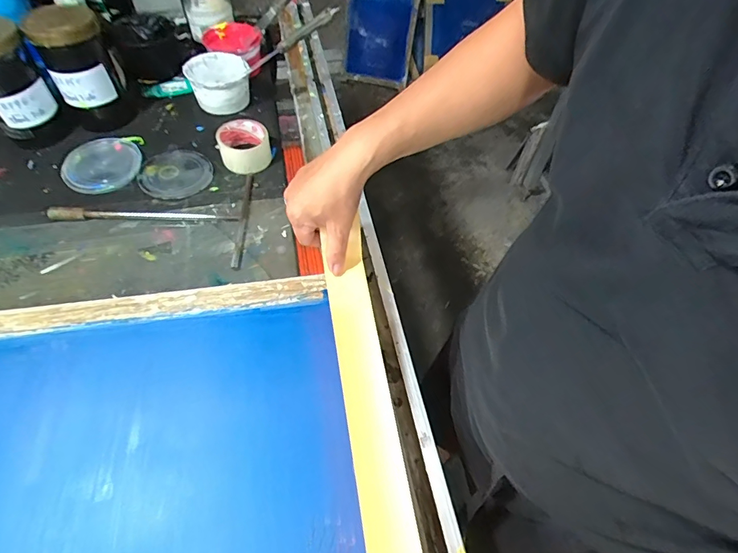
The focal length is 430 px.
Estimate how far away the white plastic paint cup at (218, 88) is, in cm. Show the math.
Edge pixels: (182, 69), (249, 69)
Physical span ≈ 13.0 cm
Apparent span = 249 − 182 = 67 px
Depth = focal length × physical span ÷ apparent span = 430 × 13.0 ÷ 67 = 83.4 cm
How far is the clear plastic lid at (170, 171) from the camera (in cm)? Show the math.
Edge pixels: (139, 187), (211, 163)
Physical span ≈ 12.8 cm
Apparent span = √((211 − 139)² + (187 − 163)²) = 76 px
Depth = focal length × physical span ÷ apparent span = 430 × 12.8 ÷ 76 = 72.4 cm
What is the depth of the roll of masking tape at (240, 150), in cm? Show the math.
Edge pixels: (216, 147), (271, 147)
Physical span ≈ 9.4 cm
Apparent span = 271 − 216 = 55 px
Depth = focal length × physical span ÷ apparent span = 430 × 9.4 ÷ 55 = 73.5 cm
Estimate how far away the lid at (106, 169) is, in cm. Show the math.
Edge pixels: (60, 176), (143, 156)
Physical span ≈ 14.2 cm
Apparent span = √((143 − 60)² + (176 − 156)²) = 85 px
Depth = focal length × physical span ÷ apparent span = 430 × 14.2 ÷ 85 = 71.8 cm
